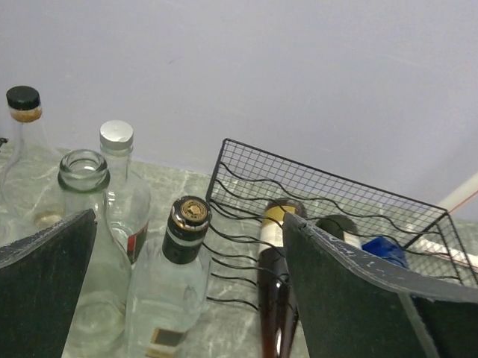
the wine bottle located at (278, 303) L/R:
right
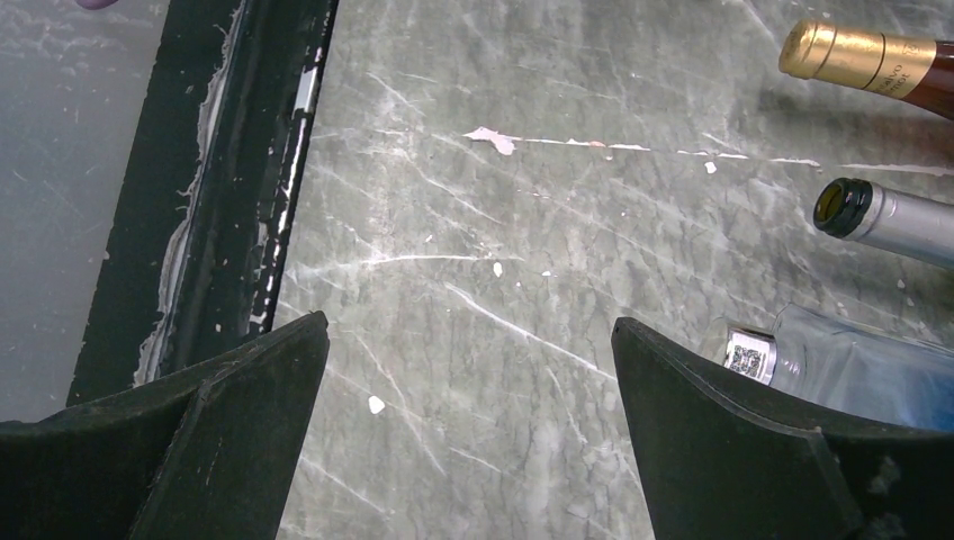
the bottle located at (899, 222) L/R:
right
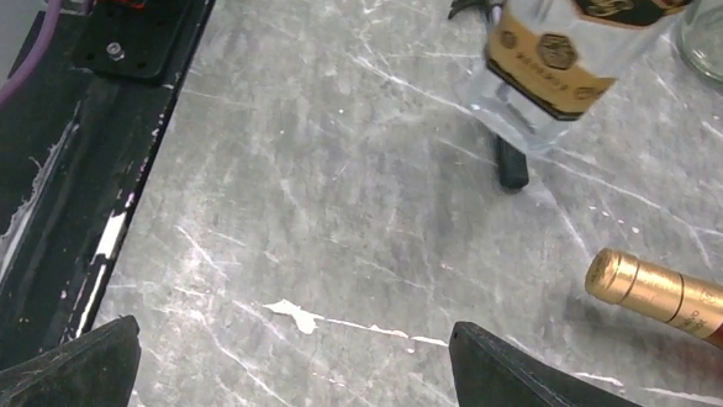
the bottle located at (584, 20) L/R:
right
